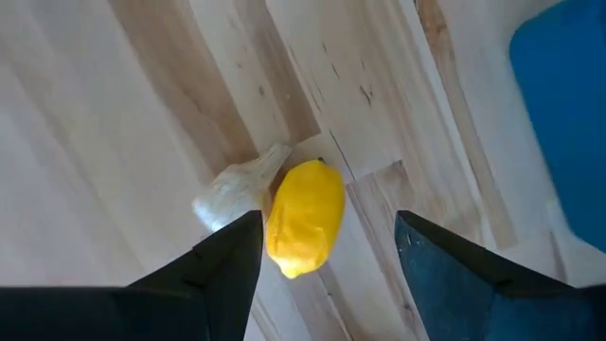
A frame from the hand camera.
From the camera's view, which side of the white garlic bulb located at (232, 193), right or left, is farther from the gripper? Left
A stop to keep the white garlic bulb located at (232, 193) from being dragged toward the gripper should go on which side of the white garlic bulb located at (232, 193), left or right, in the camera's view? Right
